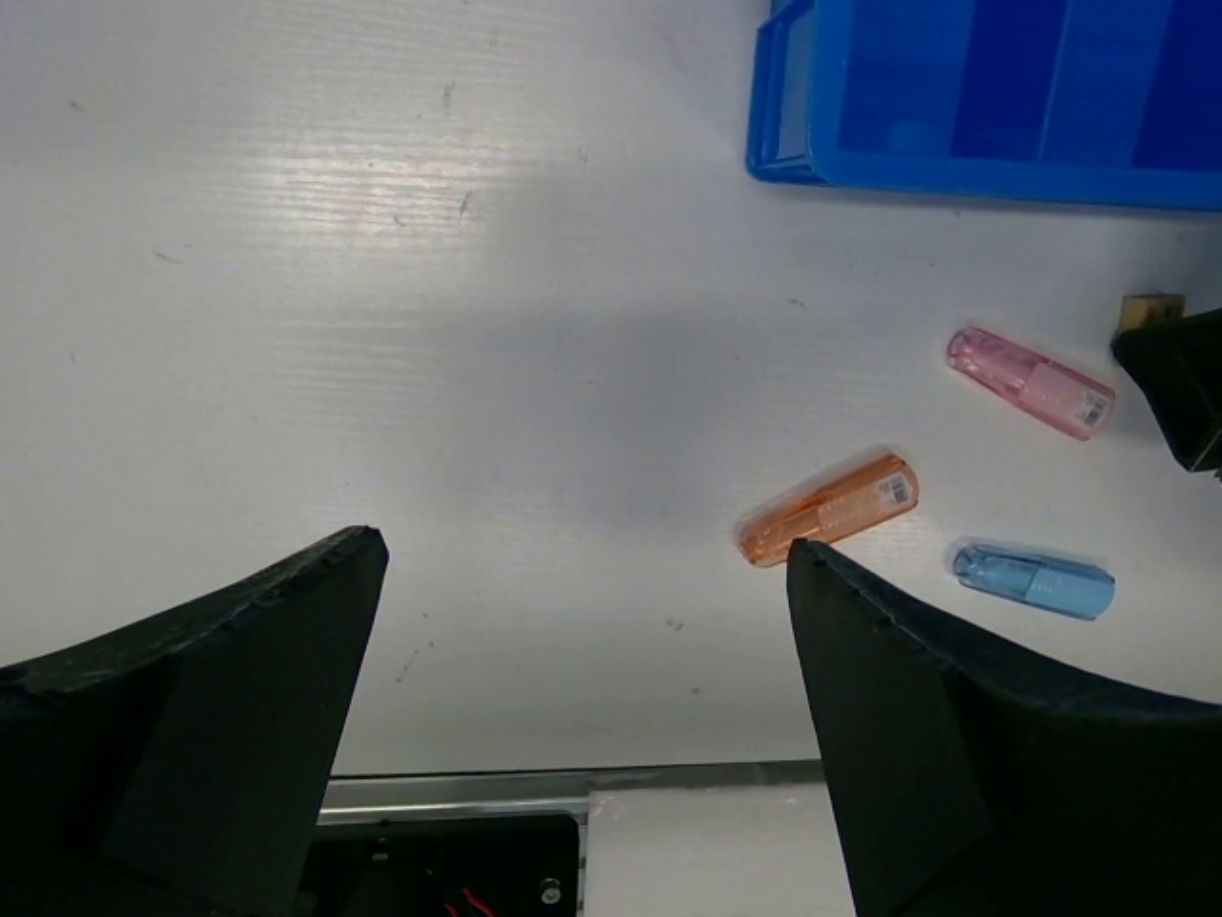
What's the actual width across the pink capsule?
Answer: ~1.0in.
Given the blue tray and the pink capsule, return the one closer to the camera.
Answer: The blue tray.
